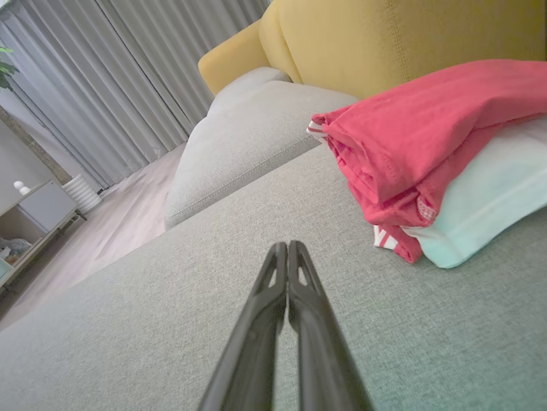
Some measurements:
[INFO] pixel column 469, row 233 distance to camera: 6.3 in
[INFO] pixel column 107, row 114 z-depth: 134.9 in
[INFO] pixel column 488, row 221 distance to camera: 6.2 in
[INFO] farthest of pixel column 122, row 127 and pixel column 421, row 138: Pixel column 122, row 127
